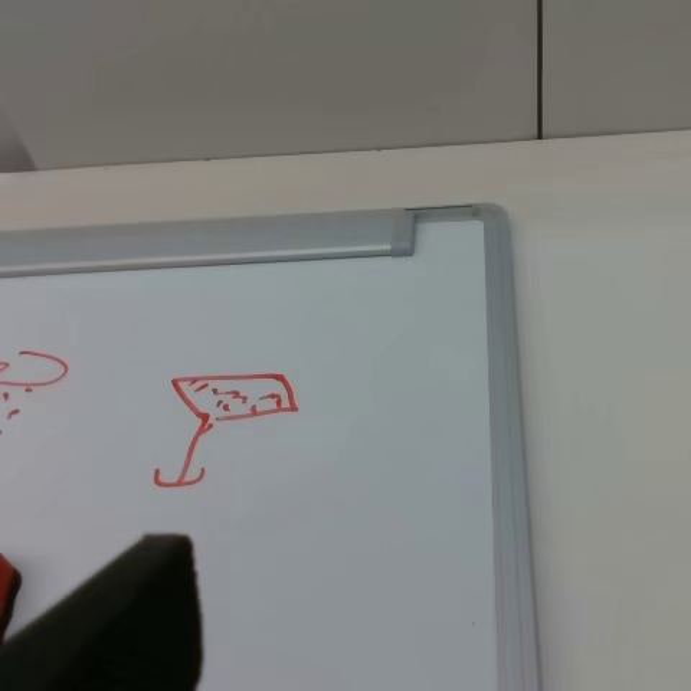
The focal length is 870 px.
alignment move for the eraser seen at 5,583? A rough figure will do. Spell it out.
Twenty-one centimetres left and nineteen centimetres down
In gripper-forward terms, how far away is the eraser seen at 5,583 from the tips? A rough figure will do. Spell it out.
Twenty-five centimetres
